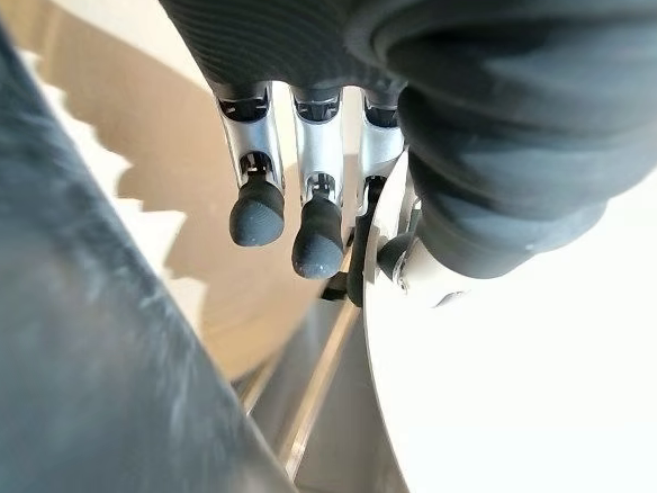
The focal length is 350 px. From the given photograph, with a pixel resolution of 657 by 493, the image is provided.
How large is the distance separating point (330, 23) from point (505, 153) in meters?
0.047

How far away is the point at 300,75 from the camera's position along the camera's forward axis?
0.319ft

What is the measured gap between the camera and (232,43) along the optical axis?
0.089m

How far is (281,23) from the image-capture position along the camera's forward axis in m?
0.079

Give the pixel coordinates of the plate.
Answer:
[539,402]

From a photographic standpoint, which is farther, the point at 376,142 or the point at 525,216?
the point at 376,142

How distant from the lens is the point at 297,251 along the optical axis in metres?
0.130

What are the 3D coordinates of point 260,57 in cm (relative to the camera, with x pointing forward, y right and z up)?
(9.3, -1.7, 4.7)

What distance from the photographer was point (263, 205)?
13.2cm

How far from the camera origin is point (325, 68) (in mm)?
92

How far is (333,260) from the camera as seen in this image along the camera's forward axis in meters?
0.126

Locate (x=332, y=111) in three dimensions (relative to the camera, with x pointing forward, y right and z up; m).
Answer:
(0.135, 0.002, 0.050)

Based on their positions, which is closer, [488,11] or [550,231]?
[488,11]

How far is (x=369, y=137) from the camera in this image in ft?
0.451

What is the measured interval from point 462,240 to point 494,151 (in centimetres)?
2.3

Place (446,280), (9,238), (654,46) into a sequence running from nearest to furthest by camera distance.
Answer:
(654,46) < (446,280) < (9,238)

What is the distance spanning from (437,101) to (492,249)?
0.032 m
